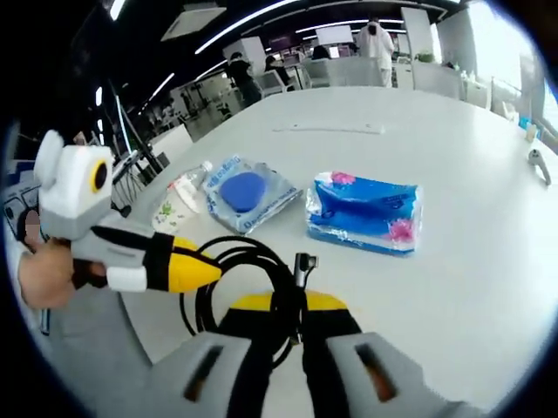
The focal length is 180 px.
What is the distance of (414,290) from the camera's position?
5.29 inches

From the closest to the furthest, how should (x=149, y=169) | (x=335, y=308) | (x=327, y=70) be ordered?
(x=335, y=308), (x=327, y=70), (x=149, y=169)

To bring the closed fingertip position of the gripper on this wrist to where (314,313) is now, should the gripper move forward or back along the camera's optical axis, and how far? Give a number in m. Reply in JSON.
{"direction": "back", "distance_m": 0.050}

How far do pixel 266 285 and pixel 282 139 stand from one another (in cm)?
35.8

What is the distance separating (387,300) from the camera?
139 mm

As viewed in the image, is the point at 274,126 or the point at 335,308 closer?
the point at 335,308

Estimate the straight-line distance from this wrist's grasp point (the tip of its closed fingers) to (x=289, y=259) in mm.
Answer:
77

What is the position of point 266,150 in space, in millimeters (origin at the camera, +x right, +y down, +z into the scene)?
(-48, -146, 416)

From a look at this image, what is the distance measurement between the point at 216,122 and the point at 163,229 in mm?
4721

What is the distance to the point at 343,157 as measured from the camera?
0.311 metres

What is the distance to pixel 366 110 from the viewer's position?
0.453 meters

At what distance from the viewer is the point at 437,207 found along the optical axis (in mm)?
183

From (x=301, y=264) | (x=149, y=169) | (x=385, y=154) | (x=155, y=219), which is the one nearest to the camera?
(x=301, y=264)

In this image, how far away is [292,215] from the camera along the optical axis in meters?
0.249

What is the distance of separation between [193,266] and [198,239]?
0.537ft

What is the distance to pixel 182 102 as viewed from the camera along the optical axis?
401.4 centimetres

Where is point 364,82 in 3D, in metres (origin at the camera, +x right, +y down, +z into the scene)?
(0.614, -1.028, 1.092)

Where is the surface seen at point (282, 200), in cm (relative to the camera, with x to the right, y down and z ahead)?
(-0.5, -1.5, 24.7)

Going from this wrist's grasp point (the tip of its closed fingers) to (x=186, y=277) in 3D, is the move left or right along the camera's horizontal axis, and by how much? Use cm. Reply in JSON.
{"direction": "left", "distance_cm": 8.5}

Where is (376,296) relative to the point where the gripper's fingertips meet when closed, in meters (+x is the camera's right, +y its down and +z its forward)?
(0.074, 0.026, 0.018)

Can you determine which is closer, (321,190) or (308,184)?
(321,190)

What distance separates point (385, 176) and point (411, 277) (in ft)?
0.532

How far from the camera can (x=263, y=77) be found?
88.92 inches

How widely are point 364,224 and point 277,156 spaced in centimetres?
24.8

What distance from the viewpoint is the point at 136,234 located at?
0.125 m

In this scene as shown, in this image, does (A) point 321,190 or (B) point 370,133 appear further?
(B) point 370,133

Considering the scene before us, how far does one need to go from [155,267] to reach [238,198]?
0.201 metres
